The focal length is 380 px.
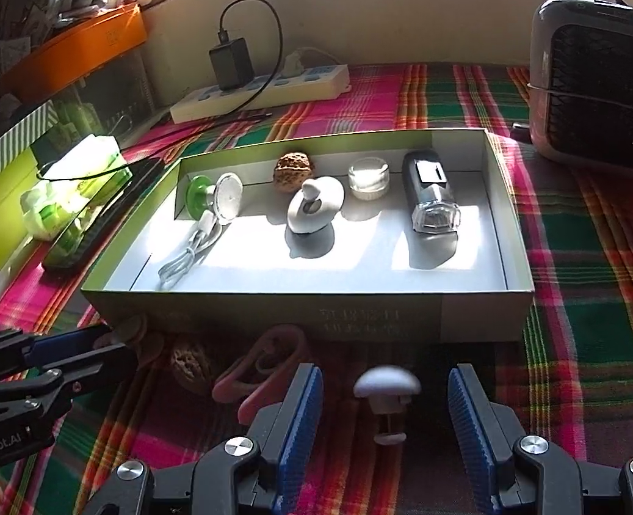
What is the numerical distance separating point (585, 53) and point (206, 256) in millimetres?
286

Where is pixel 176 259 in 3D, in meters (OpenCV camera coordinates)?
(-0.092, 0.001, 0.235)

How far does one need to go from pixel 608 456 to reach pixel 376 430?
3.86 inches

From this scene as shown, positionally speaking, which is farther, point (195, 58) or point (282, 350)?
point (195, 58)

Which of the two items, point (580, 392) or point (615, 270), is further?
point (615, 270)

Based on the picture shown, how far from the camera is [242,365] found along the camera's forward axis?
0.157 metres

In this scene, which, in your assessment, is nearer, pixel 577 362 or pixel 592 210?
pixel 577 362

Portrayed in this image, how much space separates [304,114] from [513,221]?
29.8 cm

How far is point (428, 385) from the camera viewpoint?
14.7 centimetres

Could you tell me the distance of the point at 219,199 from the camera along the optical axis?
0.248 meters

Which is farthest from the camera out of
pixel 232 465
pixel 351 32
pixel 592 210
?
pixel 351 32

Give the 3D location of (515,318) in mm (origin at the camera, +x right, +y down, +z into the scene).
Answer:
(82, 25, 138)

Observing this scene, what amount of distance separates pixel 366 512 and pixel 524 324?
0.101 m

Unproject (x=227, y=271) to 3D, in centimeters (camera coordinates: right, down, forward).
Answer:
(-5.5, 0.8, 22.8)

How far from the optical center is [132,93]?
54.7 cm

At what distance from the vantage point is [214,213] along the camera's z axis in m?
0.251

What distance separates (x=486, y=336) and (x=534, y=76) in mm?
196

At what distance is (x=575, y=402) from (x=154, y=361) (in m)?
0.212

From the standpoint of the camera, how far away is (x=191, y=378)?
15.5cm

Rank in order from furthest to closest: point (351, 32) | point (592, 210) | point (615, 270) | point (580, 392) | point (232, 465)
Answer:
point (351, 32) → point (592, 210) → point (615, 270) → point (580, 392) → point (232, 465)

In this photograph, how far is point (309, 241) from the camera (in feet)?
0.759

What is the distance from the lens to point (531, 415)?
0.123m

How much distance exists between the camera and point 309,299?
15.2cm
